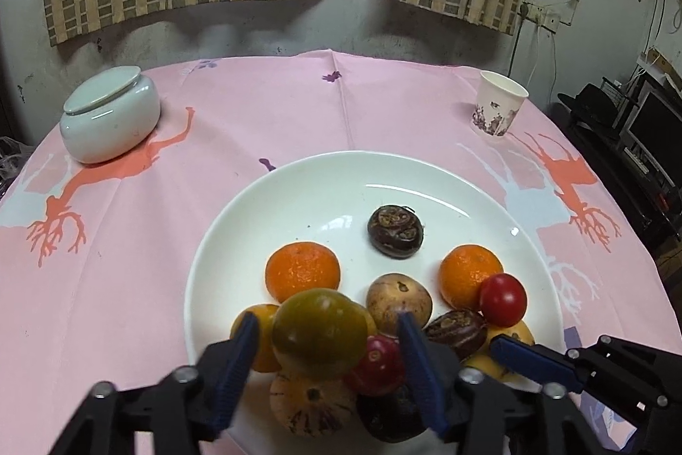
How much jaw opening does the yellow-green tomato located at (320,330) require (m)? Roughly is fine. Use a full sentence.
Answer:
The yellow-green tomato located at (320,330) has a width of 0.04 m.
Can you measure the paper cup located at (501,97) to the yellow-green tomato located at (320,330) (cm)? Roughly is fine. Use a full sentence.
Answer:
The Euclidean distance from the paper cup located at (501,97) to the yellow-green tomato located at (320,330) measures 36 cm.
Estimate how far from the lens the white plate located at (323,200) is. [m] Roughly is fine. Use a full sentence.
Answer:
The range from the camera to the white plate located at (323,200) is 0.24 m.
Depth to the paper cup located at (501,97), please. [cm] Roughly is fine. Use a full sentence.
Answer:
The paper cup located at (501,97) is at a depth of 30 cm.
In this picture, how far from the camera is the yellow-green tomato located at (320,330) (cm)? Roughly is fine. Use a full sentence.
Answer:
The estimated depth of the yellow-green tomato located at (320,330) from the camera is 11 cm.
